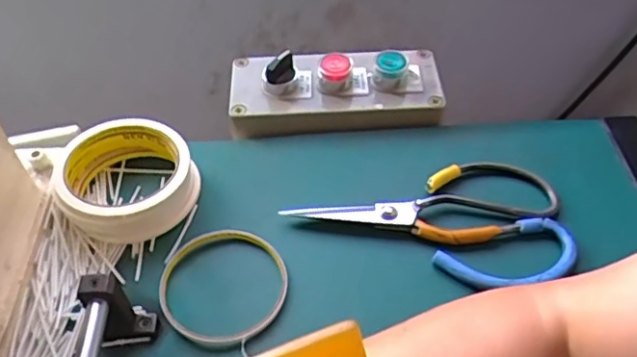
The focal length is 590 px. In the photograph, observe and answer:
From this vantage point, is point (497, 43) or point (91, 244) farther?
point (497, 43)

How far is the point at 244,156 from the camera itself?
0.47 meters

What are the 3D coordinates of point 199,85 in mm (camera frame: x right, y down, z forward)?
(-265, -207, 1299)

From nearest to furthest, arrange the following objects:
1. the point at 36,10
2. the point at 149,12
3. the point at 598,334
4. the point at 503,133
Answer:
the point at 598,334, the point at 503,133, the point at 149,12, the point at 36,10

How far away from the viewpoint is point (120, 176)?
452 millimetres

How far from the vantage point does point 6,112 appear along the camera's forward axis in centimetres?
152.8

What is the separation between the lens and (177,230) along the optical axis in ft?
1.38

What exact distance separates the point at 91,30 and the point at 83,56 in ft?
0.35

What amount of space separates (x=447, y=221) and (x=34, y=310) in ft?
0.93

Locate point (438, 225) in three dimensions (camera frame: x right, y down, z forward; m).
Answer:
(0.086, 0.034, 0.423)

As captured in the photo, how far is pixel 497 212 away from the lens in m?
0.42

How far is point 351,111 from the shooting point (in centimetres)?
48.0

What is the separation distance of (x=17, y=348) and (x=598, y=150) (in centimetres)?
43.9

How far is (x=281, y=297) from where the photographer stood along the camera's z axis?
375 mm

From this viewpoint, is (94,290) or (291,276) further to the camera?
(291,276)

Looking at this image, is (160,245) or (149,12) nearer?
(160,245)

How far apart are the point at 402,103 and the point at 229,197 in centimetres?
16.0

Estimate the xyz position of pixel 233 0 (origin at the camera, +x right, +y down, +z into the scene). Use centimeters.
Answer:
(-14.8, -31.1, 102.2)

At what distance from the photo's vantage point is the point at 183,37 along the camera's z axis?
119.1 cm

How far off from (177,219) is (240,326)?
3.75 inches

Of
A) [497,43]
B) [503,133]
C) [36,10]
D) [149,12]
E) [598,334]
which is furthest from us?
[36,10]

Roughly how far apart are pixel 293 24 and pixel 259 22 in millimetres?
64

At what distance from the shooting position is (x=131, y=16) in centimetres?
119.9
